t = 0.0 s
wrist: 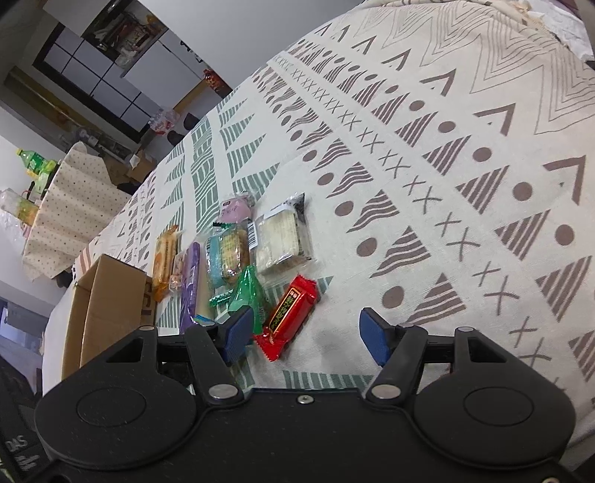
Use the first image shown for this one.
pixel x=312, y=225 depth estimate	9.9 inches
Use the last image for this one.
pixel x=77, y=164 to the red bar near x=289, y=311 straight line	43.1 inches
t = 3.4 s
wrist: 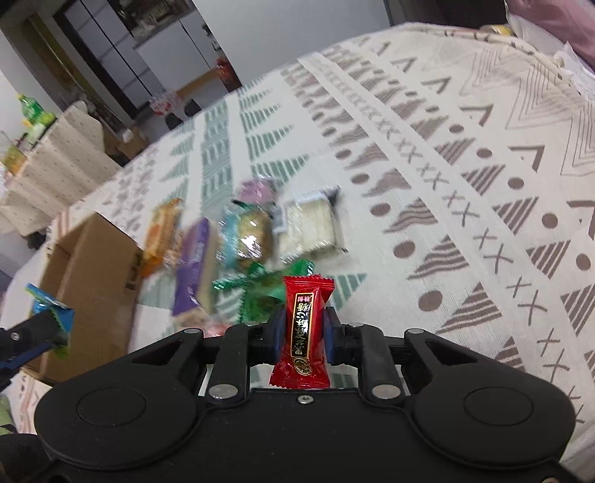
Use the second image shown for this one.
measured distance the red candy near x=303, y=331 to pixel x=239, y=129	15.2 inches
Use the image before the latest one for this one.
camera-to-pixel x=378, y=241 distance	8.1 inches
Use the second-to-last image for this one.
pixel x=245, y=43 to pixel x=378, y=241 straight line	57.3 inches
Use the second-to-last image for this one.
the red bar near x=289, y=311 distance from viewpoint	8.1 inches
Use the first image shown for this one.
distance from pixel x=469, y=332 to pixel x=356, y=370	4.3 inches
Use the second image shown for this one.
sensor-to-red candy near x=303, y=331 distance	4.9 inches
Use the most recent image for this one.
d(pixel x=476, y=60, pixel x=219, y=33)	51.9 inches
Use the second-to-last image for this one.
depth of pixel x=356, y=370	6.7 inches
